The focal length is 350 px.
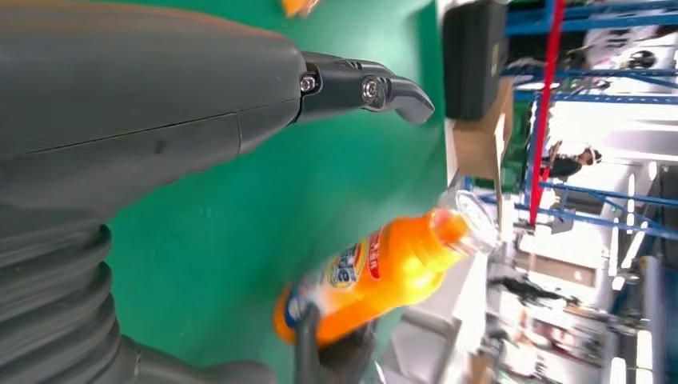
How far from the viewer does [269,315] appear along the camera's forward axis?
0.428 m
